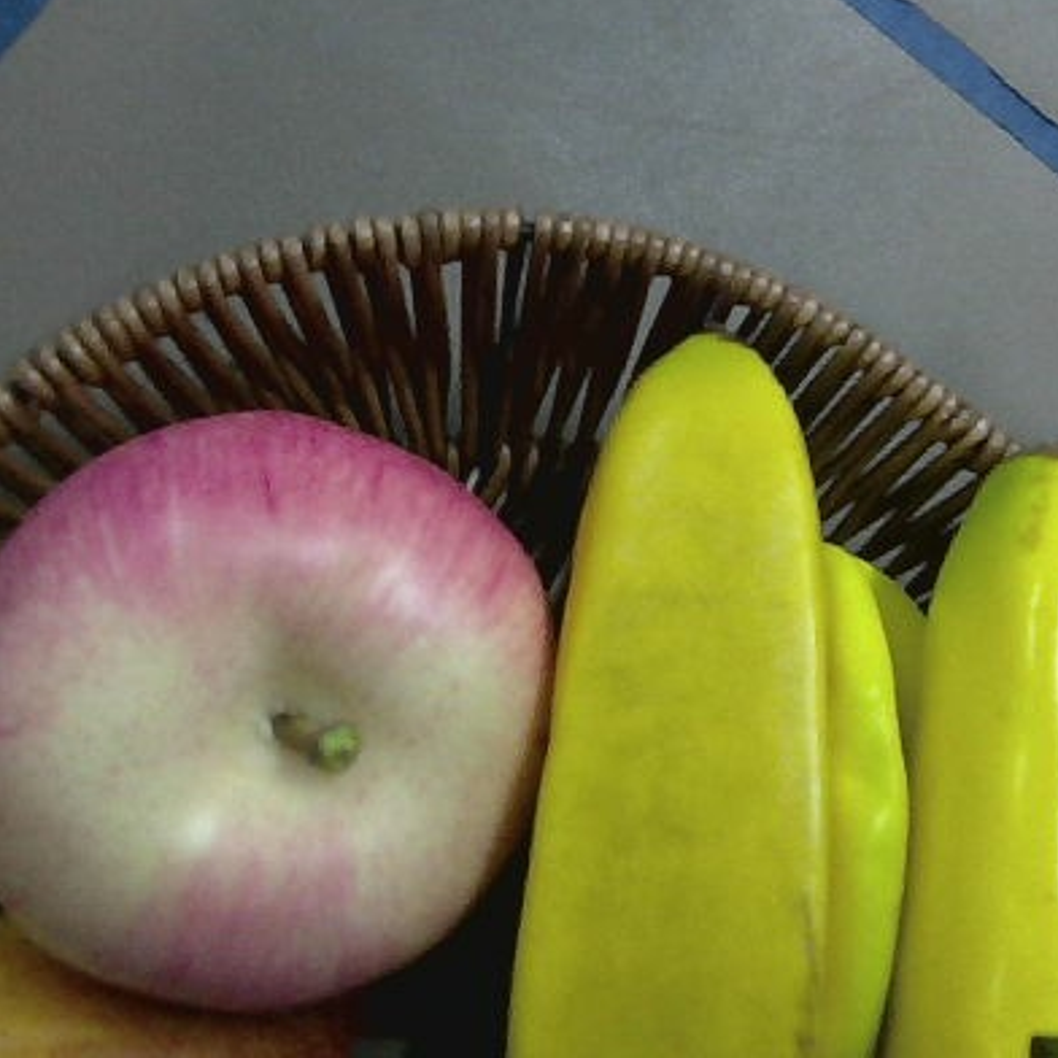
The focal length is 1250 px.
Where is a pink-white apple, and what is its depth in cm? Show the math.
Location: (249, 681)
Endpoints: (160, 997), (331, 426)
Size in pixels = √((331 − 160)² + (997 − 426)²) = 596 px
Actual size ≈ 7.4 cm
Distance from the camera = focal length × actual size / size in pixels = 1250 × 7.4 / 596 = 15.5 cm
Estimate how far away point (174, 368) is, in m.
0.20
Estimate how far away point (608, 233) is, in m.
0.20
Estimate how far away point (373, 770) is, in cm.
15.6
